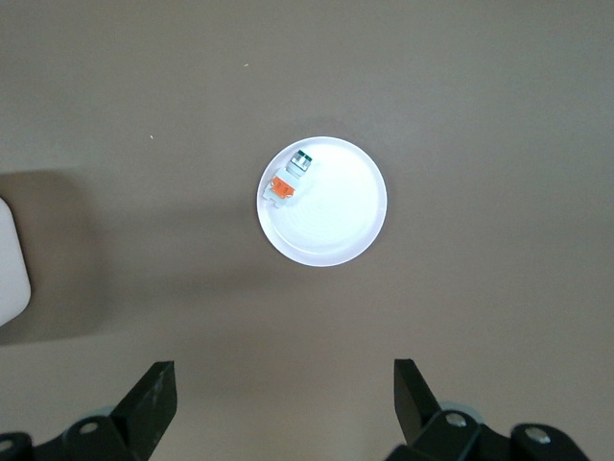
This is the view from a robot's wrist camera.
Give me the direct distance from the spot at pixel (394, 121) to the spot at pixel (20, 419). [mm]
752 millimetres

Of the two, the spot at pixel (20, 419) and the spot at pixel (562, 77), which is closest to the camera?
the spot at pixel (562, 77)

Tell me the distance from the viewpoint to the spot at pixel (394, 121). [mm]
523 millimetres

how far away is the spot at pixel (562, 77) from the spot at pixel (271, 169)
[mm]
428 millimetres

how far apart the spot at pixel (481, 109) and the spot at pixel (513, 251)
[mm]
217 millimetres

